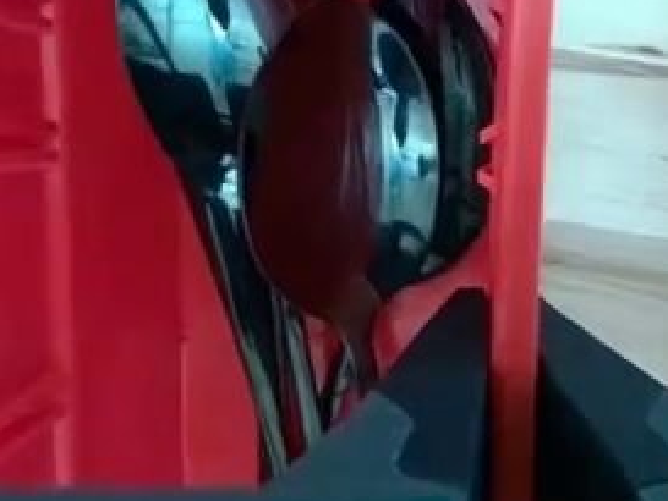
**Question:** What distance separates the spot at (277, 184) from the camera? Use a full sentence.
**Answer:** The camera is separated from the spot at (277, 184) by 143 millimeters.

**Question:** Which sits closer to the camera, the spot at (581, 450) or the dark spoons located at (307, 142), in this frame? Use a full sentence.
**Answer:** The nearer to the camera, of the spot at (581, 450) and the dark spoons located at (307, 142), is the spot at (581, 450).

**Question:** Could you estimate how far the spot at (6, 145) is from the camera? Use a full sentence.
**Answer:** The camera depth at the spot at (6, 145) is 139 millimeters.

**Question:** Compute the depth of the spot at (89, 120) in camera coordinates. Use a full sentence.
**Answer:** The depth of the spot at (89, 120) is 159 millimeters.

